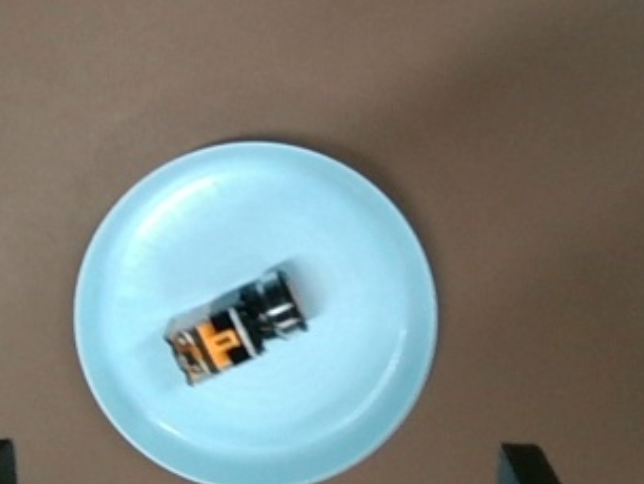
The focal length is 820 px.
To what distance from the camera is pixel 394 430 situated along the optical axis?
43.8cm

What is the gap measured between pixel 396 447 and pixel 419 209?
13.3 centimetres

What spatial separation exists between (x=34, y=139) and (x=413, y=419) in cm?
25.1

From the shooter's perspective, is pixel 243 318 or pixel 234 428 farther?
pixel 234 428

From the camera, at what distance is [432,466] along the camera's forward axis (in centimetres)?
46.1

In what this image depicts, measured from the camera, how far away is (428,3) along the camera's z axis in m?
0.409

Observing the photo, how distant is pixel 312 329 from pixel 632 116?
20.1 cm

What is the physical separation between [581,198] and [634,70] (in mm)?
72

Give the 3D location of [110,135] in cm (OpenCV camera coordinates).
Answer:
(-10.9, -5.5, 41.8)

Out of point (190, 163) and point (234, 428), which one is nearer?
point (190, 163)

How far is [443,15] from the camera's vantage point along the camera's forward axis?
0.411 meters

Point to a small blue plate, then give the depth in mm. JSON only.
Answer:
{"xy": [325, 226], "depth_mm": 424}

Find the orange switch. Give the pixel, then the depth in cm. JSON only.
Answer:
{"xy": [240, 329], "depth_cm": 40.5}

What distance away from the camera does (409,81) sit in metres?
0.417

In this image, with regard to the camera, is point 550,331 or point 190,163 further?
point 550,331

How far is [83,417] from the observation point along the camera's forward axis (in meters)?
0.448

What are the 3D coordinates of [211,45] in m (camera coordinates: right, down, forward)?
(-0.056, -0.101, 0.410)

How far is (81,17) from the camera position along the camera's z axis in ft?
1.329

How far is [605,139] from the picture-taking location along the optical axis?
427 mm
